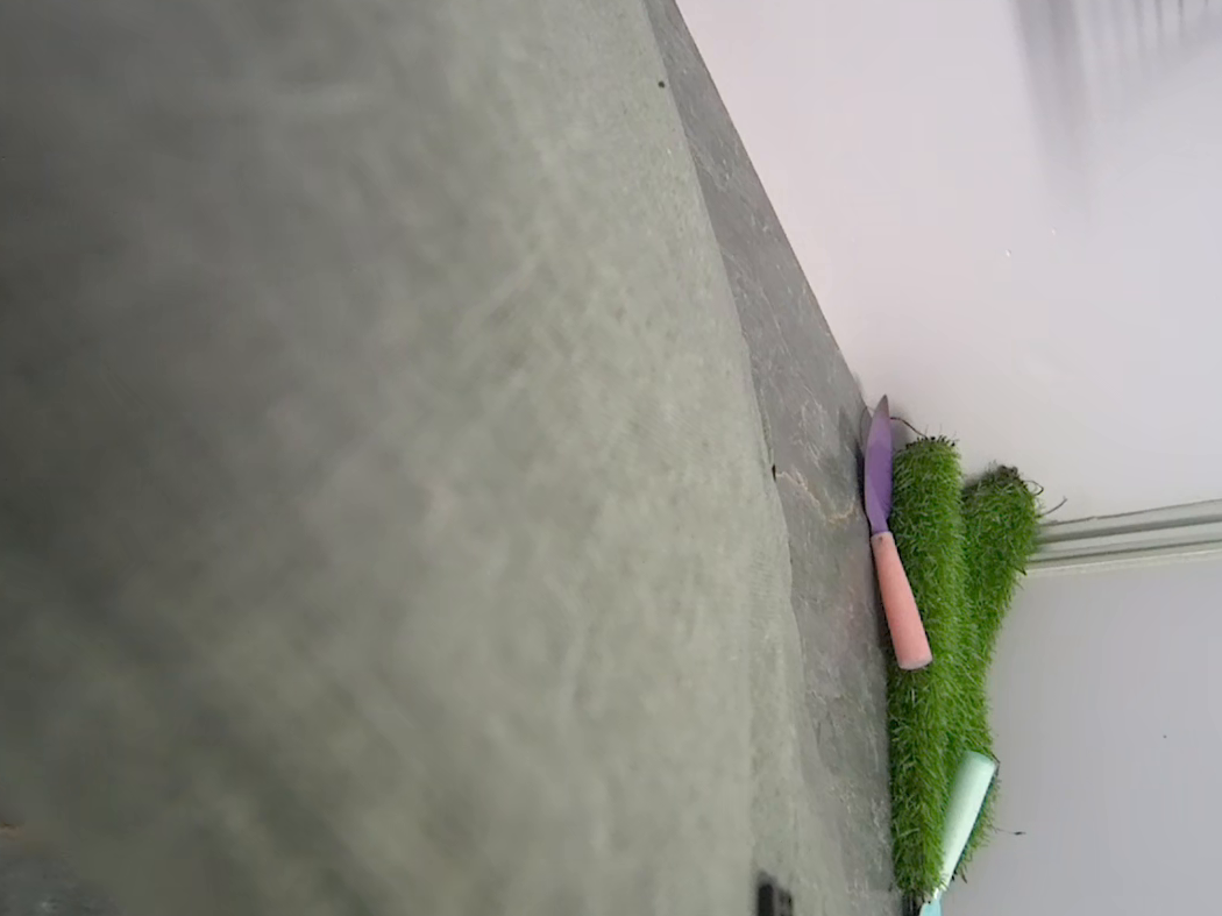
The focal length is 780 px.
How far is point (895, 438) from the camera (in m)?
0.686
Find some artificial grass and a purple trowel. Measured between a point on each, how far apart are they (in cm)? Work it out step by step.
Artificial grass: pixel (953, 544), depth ≈ 65.1 cm
Purple trowel: pixel (907, 631), depth ≈ 59.9 cm
Offset in the image plane ≈ 8.4 cm
Depth offset = 65.1 - 59.9 = 5.2 cm
Total distance = sqrt(offset in the image plane^2 + depth offset^2) = sqrt(8.4^2 + 5.2^2) = 9.9 cm
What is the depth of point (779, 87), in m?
0.487
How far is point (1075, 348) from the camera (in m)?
0.617
